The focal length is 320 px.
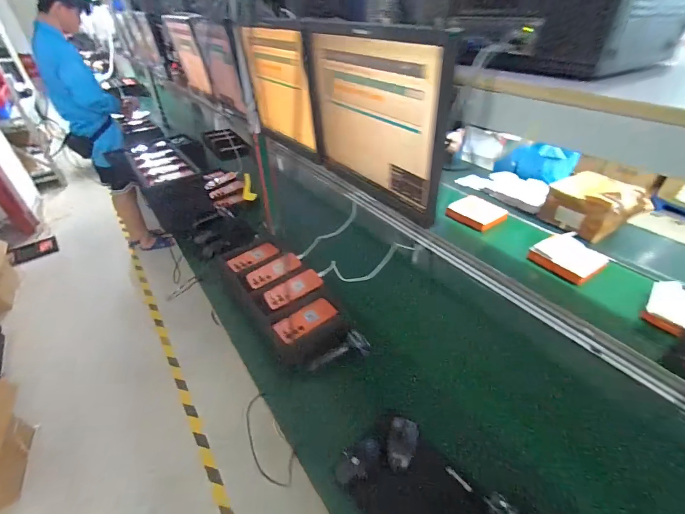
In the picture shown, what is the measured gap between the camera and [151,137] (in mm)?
2180

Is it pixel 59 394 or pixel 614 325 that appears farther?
pixel 59 394

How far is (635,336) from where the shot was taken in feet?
3.379

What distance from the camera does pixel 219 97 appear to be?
50.22 inches

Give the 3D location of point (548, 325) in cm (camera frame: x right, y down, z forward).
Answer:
(65.0, 21.7, 102.5)

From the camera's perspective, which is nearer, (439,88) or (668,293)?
(439,88)

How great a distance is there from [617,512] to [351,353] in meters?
0.556

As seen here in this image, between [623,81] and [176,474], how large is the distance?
173.0 cm

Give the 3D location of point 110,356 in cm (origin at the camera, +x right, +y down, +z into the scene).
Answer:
(-111.6, 47.8, 156.0)

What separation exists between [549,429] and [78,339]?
1.915 meters

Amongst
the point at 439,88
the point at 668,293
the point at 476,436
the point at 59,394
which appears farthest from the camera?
the point at 59,394

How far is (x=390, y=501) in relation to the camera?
633mm

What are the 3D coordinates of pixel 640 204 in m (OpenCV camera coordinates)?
(1.135, -0.201, 1.239)

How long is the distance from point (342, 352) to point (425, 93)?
629mm

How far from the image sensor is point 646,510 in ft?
1.669

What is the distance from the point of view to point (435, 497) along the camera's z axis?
631mm

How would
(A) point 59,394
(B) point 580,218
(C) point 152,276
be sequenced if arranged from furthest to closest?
(C) point 152,276, (A) point 59,394, (B) point 580,218

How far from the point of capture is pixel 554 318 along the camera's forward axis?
3.373 ft

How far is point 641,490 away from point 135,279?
8.751 feet

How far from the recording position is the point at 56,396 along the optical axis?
1.434 metres

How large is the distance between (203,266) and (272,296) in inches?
13.86

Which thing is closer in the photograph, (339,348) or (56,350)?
(339,348)

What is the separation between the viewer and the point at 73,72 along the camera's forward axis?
5.630ft
